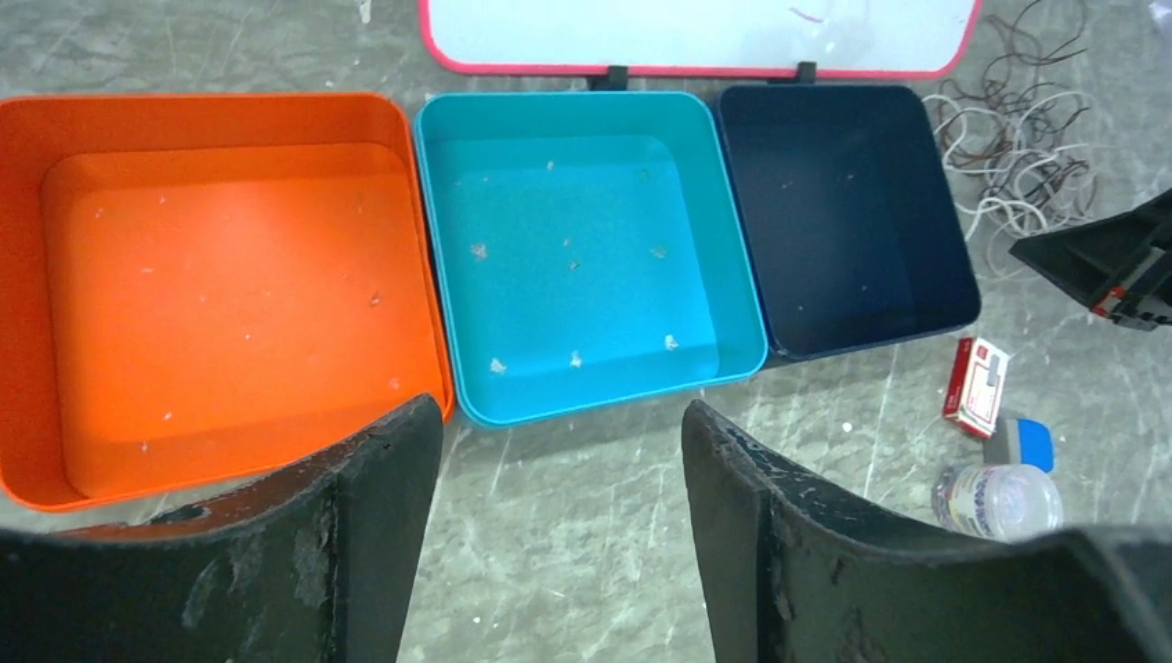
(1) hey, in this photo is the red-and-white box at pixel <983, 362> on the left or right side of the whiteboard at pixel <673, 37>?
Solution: right
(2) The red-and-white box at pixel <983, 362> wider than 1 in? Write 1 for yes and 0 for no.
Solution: 1
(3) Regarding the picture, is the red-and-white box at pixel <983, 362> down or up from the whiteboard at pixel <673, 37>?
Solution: down
